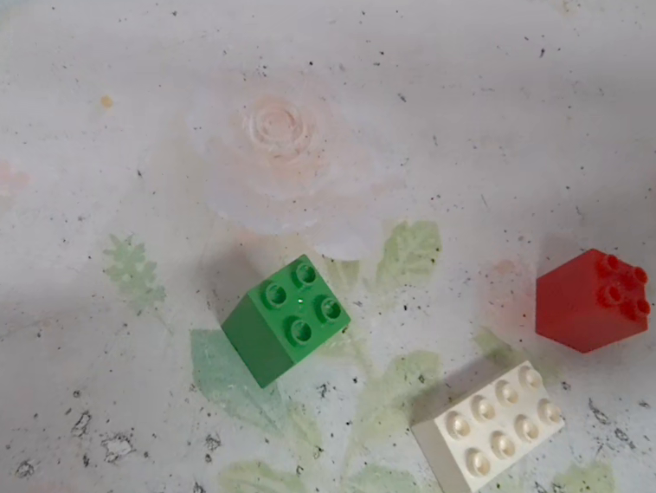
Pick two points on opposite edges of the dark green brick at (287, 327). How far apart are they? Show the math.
True size: about 3.1 cm
Endpoints: (257, 286), (308, 355)
Apparent size = sqrt((308 - 257)^2 + (355 - 286)^2) = 86 px
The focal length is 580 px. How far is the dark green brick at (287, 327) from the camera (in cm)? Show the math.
Depth = focal length * true size / apparent size = 580 * 3.1 / 86 = 20.9 cm
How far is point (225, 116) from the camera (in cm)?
29.8
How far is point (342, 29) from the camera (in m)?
0.35
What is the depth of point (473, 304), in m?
0.30
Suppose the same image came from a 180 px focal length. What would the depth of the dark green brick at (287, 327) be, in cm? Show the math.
Depth = focal length * true size / apparent size = 180 * 3.1 / 86 = 6.5 cm
